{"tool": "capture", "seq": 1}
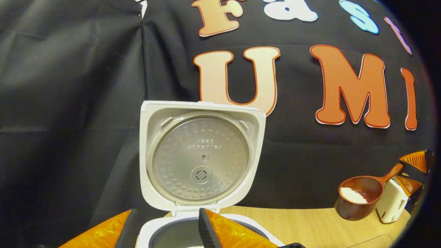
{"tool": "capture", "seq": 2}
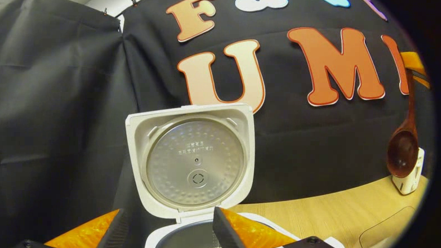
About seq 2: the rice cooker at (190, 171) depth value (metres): 0.326
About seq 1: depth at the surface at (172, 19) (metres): 0.811
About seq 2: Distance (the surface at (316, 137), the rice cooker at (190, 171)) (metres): 0.458
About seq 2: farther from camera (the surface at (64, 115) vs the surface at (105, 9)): surface at (105, 9)
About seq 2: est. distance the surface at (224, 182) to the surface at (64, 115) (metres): 0.600
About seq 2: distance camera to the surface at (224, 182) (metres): 0.349
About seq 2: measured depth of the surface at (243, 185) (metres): 0.353
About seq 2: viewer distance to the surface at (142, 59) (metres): 0.839
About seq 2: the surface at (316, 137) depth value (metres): 0.555
